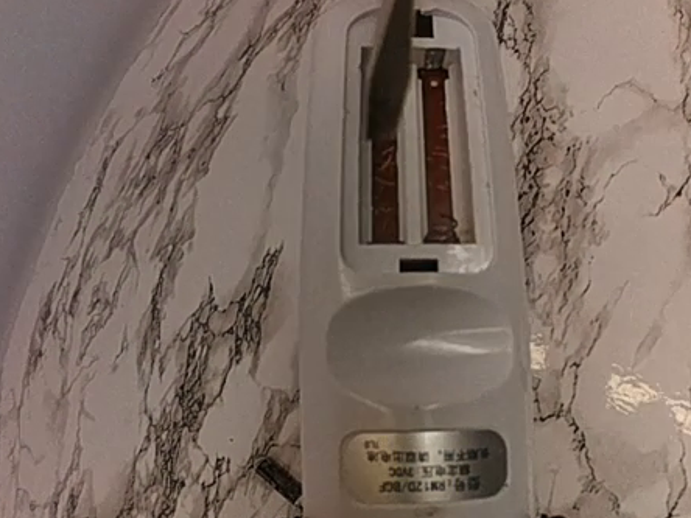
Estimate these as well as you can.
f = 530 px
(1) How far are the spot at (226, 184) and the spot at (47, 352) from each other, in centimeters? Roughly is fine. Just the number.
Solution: 24
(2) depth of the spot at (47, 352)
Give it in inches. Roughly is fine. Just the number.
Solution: 16
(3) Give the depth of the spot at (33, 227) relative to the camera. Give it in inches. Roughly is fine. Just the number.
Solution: 20
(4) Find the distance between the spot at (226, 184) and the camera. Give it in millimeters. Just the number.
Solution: 338
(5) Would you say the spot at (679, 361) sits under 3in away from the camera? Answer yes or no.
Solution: no
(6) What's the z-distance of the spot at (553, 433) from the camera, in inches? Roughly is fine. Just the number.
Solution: 7
